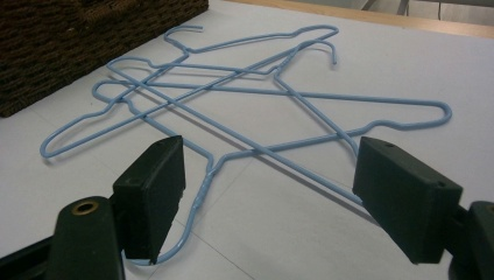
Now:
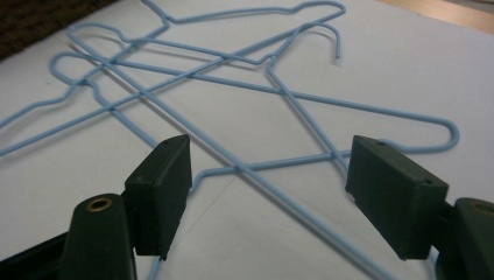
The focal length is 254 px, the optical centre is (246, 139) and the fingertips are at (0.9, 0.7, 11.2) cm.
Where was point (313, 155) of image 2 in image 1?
[321, 136]
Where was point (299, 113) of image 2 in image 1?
[306, 107]
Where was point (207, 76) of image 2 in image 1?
[224, 87]
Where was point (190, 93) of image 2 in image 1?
[210, 100]
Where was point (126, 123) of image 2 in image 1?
[156, 126]
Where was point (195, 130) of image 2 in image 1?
[215, 126]
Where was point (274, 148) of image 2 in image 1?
[286, 134]
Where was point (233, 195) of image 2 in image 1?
[253, 172]
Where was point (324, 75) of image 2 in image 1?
[324, 78]
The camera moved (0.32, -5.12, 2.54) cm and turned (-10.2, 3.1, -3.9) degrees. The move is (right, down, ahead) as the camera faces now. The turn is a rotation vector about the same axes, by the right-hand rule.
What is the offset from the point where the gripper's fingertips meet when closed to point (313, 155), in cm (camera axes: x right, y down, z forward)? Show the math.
In image 1: (321, 136)
Lens distortion: small
Corrected for the turn = (321, 136) rotated by (10.2, -3.1, 3.9) degrees = (309, 95)
Shift in y = 95 - 155 = -60 px
Pixels from centre = 95 - 139 = -44 px
Depth = (focal length * move down - pixels from centre * move ahead) / shift = (254 * (-5.12) - (-44) * 2.54) / (-60) = (-1300.48 - (-111.76)) / (-60) = -1188.72 / (-60) = 19.8 cm
Right of the camera = (x - centre x) * depth / focal length = (313 - 246) * 19.8 / 254 = 5.2 cm
Down from the camera = (y - centre y) * depth / focal length = (155 - 139) * 19.8 / 254 = 1.2 cm
From the fingertips = (right, down, depth) - fingertips = (5.2, 1.2, 19.8) - (0.9, 0.7, 11.2) = (4.3, 0.5, 8.6) cm
Is that point where the fingertips would close? no
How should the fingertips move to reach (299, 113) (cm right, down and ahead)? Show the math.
In image 1: (306, 107)
Lens distortion: small
Corrected for the turn = (306, 107) rotated by (10.2, -3.1, 3.9) degrees = (297, 64)
Shift in y = 64 - 113 = -49 px
Pixels from centre = 64 - 139 = -75 px
Depth = (focal length * move down - pixels from centre * move ahead) / shift = (254 * (-5.12) - (-75) * 2.54) / (-49) = (-1300.48 - (-190.5)) / (-49) = -1109.98 / (-49) = 22.7 cm
Right of the camera = (x - centre x) * depth / focal length = (299 - 246) * 22.7 / 254 = 4.7 cm
Down from the camera = (y - centre y) * depth / focal length = (113 - 139) * 22.7 / 254 = -2.3 cm
From the fingertips = (right, down, depth) - fingertips = (4.7, -2.3, 22.7) - (0.9, 0.7, 11.2) = (3.8, -3.0, 11.5) cm
Is that point where the fingertips would close? no
